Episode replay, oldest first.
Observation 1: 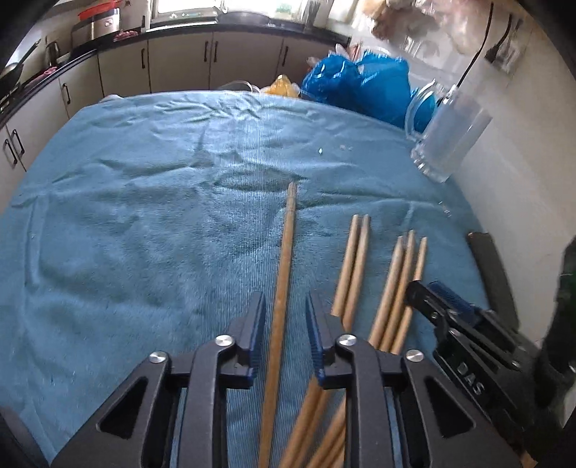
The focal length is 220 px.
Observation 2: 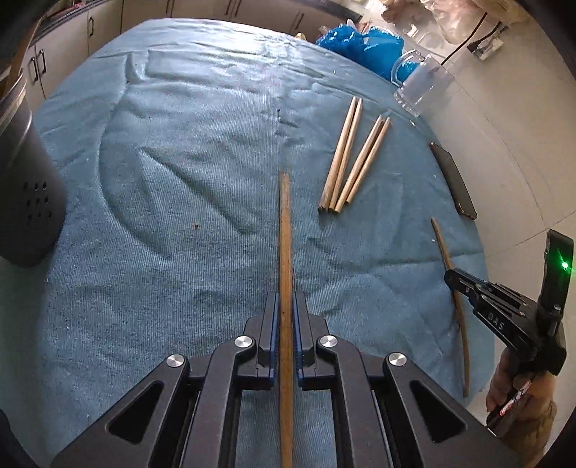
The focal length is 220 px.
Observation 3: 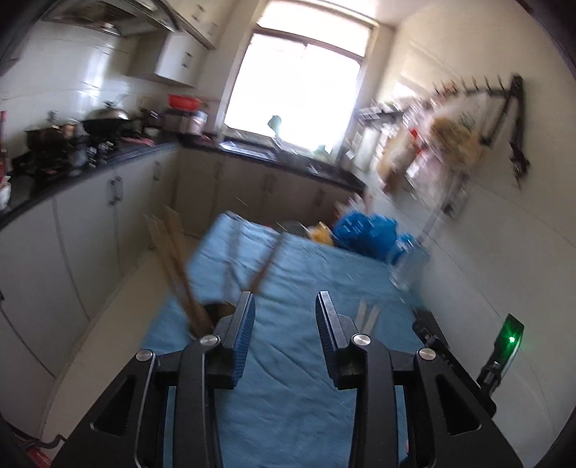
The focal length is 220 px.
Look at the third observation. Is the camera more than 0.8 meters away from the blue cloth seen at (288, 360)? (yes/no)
No

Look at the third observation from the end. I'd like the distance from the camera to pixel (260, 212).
0.174 meters

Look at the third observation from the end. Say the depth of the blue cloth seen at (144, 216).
0.148 meters

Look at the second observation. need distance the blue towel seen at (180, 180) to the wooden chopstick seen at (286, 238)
0.083 meters

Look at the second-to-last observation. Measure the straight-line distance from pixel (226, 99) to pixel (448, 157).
0.434 meters

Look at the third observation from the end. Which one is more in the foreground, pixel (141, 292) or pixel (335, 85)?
Pixel (141, 292)

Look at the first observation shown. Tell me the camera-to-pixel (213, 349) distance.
0.071 meters

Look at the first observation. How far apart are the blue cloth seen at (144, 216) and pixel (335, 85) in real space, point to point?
0.555 meters

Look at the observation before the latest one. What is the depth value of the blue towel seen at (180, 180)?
0.135 meters

